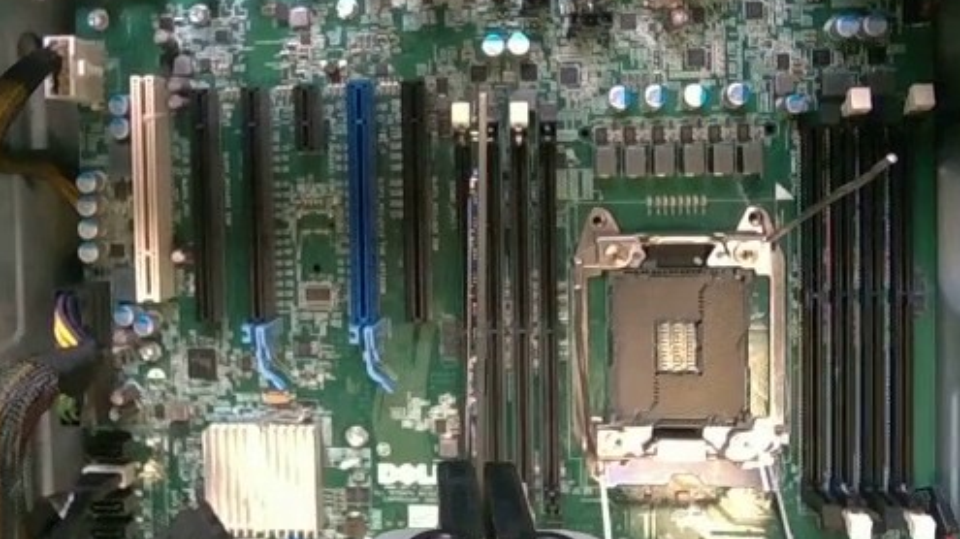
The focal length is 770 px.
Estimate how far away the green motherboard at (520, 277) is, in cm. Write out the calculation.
True size: about 30.9 cm
Endpoints: (112, 284), (934, 270)
Size in the image = sqrt((934 - 112)^2 + (284 - 270)^2) = 822 px
Distance from the camera = focal length * true size / size in the image = 770 * 30.9 / 822 = 28.9 cm
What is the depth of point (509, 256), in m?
0.286
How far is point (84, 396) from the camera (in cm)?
28.0
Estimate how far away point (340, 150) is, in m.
0.295
